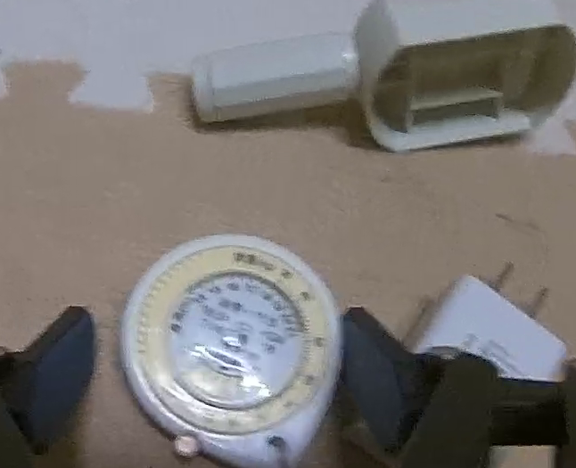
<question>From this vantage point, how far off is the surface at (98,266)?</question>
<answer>17.1 centimetres</answer>
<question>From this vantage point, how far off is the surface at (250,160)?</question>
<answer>19.0 centimetres</answer>
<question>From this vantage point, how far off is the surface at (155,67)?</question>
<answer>19.8 centimetres</answer>
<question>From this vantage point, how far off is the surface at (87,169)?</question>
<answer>18.1 centimetres</answer>
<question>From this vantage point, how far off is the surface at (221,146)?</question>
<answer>19.0 centimetres</answer>
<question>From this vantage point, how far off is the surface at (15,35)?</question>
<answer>19.5 centimetres</answer>
